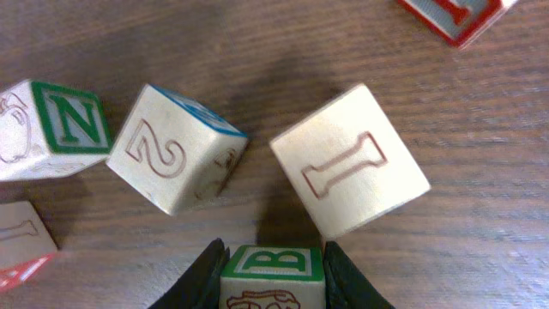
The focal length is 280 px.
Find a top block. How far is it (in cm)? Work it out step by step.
Location: (349, 166)
Edge pixels: (316, 112), (379, 215)
Span in the image = √((379 − 316)² + (215 − 112)²) = 121 px
Physical span ≈ 3.1 cm
Distance = focal length × physical span ÷ span in the image = 280 × 3.1 ÷ 121 = 7.2 cm
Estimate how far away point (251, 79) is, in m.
0.111
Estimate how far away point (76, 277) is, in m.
0.134
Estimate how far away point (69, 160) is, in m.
0.112
